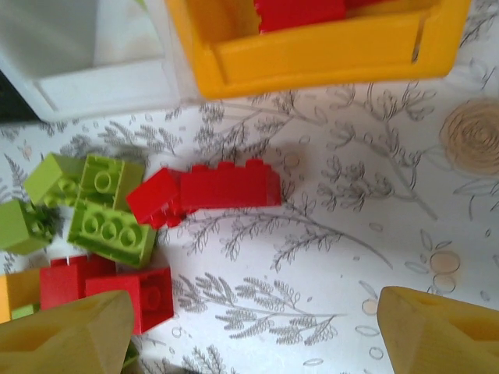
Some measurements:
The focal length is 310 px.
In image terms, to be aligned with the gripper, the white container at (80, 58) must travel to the right.
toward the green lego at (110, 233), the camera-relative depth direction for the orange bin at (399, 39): farther
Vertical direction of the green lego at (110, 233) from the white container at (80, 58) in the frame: down
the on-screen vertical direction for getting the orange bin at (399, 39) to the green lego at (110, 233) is down
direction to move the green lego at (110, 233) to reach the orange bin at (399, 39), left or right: right
